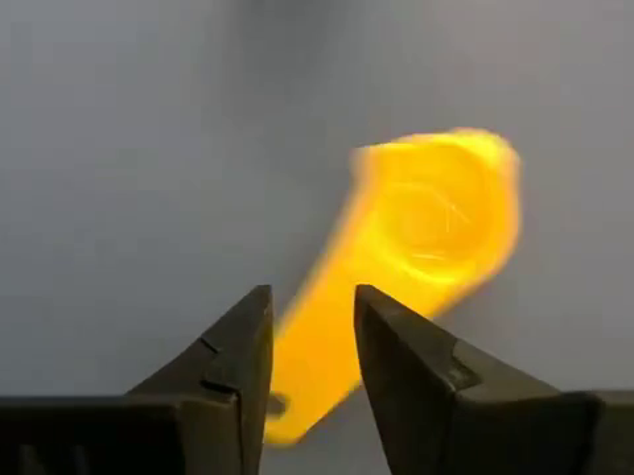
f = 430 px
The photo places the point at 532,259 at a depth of 183 mm.
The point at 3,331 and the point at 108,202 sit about 71 mm from each other.
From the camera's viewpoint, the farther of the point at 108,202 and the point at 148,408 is the point at 108,202.
